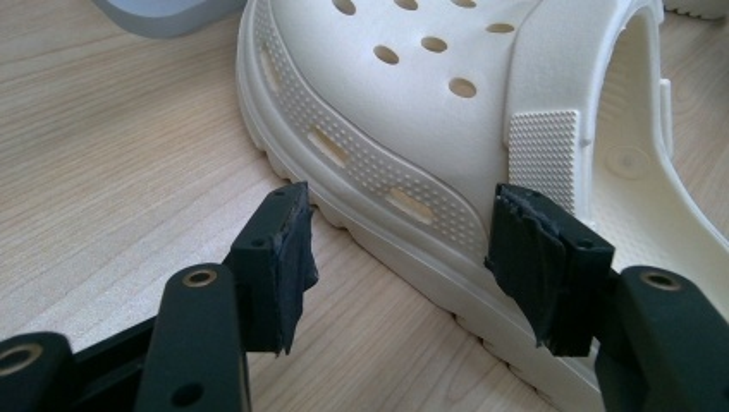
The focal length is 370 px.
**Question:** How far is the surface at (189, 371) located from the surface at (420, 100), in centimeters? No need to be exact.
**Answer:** 10 cm

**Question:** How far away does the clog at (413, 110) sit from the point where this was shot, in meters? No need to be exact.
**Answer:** 0.12 m

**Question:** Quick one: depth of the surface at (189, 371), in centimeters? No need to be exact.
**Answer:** 5 cm

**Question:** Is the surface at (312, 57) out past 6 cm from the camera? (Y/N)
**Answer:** Y

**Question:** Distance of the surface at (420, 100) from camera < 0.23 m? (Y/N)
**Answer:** Y

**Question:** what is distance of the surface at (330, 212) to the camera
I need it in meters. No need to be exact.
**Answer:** 0.15 m

